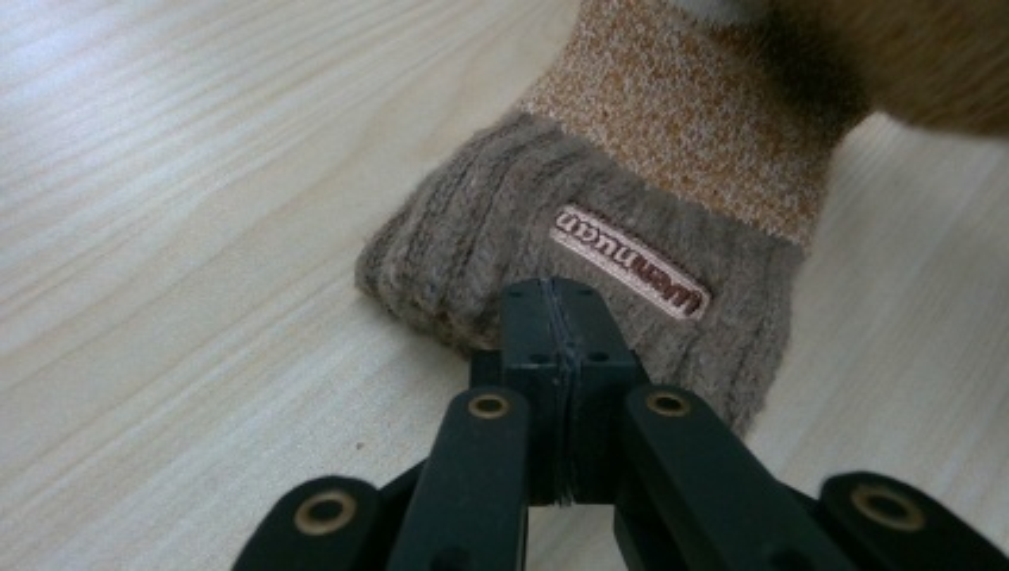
<question>Depth estimate for the small sewn label, please.</question>
<answer>It's roughly 0.115 m from the lens.</answer>
<question>How long is it, the small sewn label?</question>
<answer>I'd say 0.037 m.</answer>
